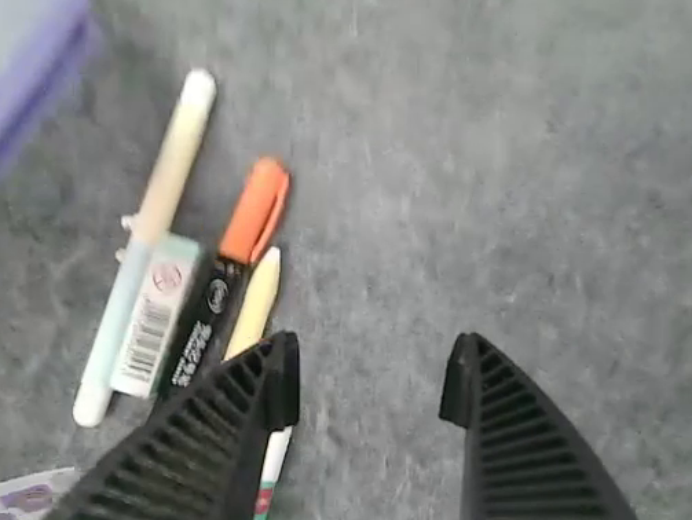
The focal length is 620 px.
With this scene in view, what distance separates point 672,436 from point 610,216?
0.292ft

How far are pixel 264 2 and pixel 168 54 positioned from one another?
4.7 cm

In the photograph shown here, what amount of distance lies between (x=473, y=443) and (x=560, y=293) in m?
0.17

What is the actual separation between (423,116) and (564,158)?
6.1cm

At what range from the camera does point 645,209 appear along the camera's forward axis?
254 millimetres

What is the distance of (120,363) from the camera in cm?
22.6

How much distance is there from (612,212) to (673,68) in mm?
71

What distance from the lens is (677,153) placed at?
0.26 meters

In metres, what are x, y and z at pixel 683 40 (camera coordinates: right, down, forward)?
(0.146, -0.095, 0.266)

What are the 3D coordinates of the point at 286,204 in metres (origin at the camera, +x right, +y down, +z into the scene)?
(-0.024, -0.023, 0.250)

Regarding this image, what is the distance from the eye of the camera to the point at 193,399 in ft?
0.35

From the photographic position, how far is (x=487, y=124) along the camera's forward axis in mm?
258

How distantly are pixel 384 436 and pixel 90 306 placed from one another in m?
0.12

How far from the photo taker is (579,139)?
25.8 cm

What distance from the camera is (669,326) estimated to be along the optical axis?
0.25 meters

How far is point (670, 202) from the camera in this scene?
255 mm

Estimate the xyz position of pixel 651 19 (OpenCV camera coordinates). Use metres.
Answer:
(0.132, -0.104, 0.267)

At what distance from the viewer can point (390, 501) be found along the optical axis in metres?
0.24
